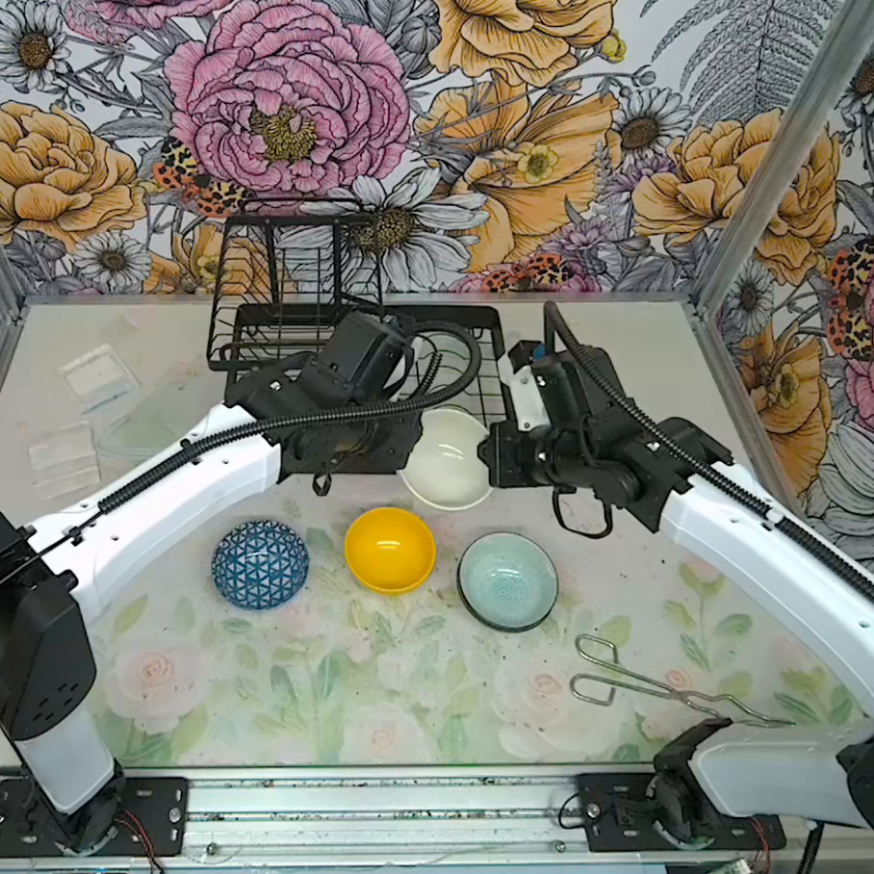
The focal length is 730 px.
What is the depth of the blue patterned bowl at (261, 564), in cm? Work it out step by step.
Opposite edges: (218, 543), (304, 586)
True size ≈ 11.8 cm
Apparent size = sqrt((304 - 218)^2 + (586 - 543)^2) = 96 px
Distance from the camera = focal length * true size / apparent size = 730 * 11.8 / 96 = 89.7 cm
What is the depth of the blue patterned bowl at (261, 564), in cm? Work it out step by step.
Opposite edges: (240, 606), (282, 523)
True size ≈ 11.2 cm
Apparent size = sqrt((282 - 240)^2 + (606 - 523)^2) = 93 px
Distance from the camera = focal length * true size / apparent size = 730 * 11.2 / 93 = 87.9 cm
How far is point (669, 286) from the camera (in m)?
1.28
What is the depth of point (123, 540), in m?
0.47
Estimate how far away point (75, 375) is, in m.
1.13
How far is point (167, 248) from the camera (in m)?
1.21
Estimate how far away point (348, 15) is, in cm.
92.1
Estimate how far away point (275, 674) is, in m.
0.85
